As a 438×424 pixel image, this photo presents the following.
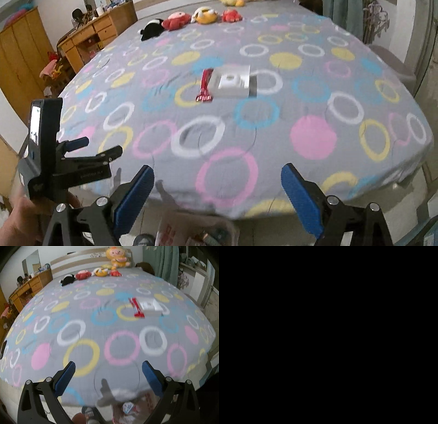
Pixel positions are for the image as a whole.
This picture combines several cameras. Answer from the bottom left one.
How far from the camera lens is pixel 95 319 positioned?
11.53 inches

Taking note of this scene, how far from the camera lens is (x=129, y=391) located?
155 mm

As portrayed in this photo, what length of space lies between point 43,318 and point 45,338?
0.558ft

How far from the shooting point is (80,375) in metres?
0.18

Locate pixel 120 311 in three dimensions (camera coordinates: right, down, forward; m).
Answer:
(0.045, -0.101, 0.314)

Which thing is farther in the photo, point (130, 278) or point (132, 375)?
point (130, 278)

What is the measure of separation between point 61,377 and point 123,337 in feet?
0.65

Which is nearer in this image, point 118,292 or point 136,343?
point 136,343

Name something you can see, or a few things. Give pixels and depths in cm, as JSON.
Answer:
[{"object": "bedspread", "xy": [82, 311], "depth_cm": 32.8}]

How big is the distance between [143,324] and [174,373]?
193 millimetres

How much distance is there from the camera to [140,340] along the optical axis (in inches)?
9.04

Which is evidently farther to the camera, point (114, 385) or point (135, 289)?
point (135, 289)

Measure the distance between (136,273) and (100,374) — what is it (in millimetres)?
1217

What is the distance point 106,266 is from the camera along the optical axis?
1.01 meters

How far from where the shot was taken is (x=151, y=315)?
30.0 cm

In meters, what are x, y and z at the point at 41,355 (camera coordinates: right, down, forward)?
(-0.224, 0.059, 0.211)

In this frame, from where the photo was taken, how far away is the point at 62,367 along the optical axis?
0.19 m

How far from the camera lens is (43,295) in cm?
62.0
